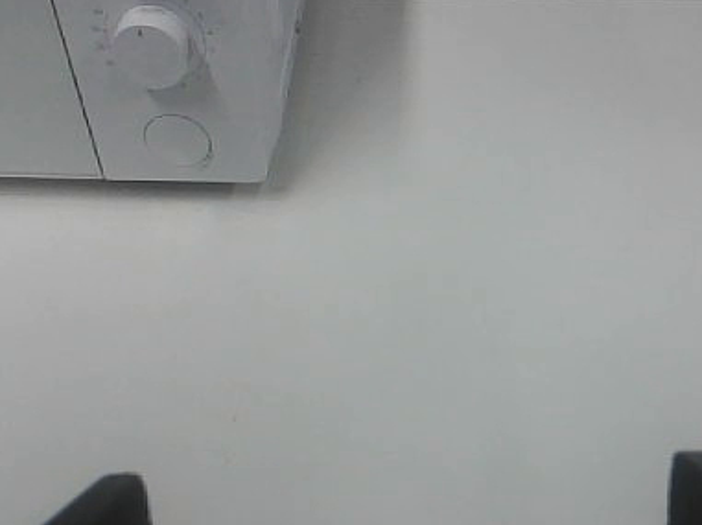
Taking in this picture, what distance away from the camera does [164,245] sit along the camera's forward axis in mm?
509

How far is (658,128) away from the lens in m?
0.568

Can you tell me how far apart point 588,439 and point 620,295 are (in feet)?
0.305

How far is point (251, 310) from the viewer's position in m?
0.472

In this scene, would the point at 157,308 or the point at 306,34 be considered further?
the point at 306,34

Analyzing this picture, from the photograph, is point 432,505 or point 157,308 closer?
point 432,505

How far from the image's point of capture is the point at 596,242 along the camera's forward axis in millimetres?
498

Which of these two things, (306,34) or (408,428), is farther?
(306,34)

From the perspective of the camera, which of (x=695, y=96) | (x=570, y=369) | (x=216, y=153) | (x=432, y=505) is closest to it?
(x=432, y=505)

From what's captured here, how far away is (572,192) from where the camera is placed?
52.8cm

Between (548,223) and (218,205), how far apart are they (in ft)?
0.615

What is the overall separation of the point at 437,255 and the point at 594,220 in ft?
0.304

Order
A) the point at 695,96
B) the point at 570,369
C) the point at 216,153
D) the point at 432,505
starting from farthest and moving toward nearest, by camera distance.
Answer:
1. the point at 695,96
2. the point at 216,153
3. the point at 570,369
4. the point at 432,505

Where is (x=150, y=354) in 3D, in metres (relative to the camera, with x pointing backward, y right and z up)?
(-0.454, -0.098, -0.045)

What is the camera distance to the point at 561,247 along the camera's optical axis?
495 mm

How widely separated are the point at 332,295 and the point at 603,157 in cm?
19.4

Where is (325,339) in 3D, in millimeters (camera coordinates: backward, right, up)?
(-456, -13, -38)

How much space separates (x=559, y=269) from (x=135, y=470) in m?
0.235

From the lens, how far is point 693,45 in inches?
24.81

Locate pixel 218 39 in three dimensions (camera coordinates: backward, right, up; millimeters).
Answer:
(-460, -65, 109)

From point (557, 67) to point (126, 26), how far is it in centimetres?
30.1

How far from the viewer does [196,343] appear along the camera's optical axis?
0.458 m

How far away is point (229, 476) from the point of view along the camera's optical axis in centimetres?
40.3
